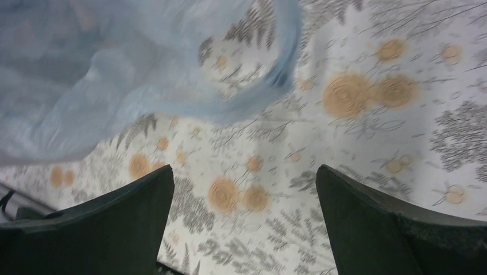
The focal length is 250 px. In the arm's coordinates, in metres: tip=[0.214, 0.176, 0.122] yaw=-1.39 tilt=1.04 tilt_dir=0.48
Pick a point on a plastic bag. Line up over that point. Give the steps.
Plastic bag: pixel (119, 42)
Where the gripper would land: (298, 167)
Offset right in the picture ≈ -0.254 m
Offset up in the picture ≈ 0.185 m
Picture right, in the arm's axes = (cos(yaw), sin(yaw)) = (cos(-1.39), sin(-1.39)) = (0.180, -0.984)
Picture up, in the arm's axes = (-sin(yaw), cos(yaw)) = (0.984, 0.180)
Move = offset right * picture right + offset up * picture up = -0.254 * (0.180, -0.984) + 0.185 * (0.984, 0.180) = (0.136, 0.283) m
Goal = tip + move = (0.214, 0.176) + (0.136, 0.283) = (0.350, 0.459) m
Length of the move = sqrt(0.136^2 + 0.283^2) = 0.314 m
Lined up to begin with (within 0.02 m)? 0.314 >= 0.02, so no
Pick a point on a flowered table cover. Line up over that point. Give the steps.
Flowered table cover: pixel (381, 117)
Where the gripper would land: (298, 167)
Offset right in the picture ≈ 0.078 m
Offset up in the picture ≈ 0.046 m
Picture right, in the arm's axes = (cos(yaw), sin(yaw)) = (cos(-1.39), sin(-1.39)) = (0.180, -0.984)
Picture up, in the arm's axes = (-sin(yaw), cos(yaw)) = (0.984, 0.180)
Move = offset right * picture right + offset up * picture up = 0.078 * (0.180, -0.984) + 0.046 * (0.984, 0.180) = (0.059, -0.068) m
Goal = tip + move = (0.214, 0.176) + (0.059, -0.068) = (0.273, 0.108) m
Length of the move = sqrt(0.059^2 + (-0.068)^2) = 0.090 m
Lined up to begin with (within 0.02 m)? 0.090 >= 0.02, so no
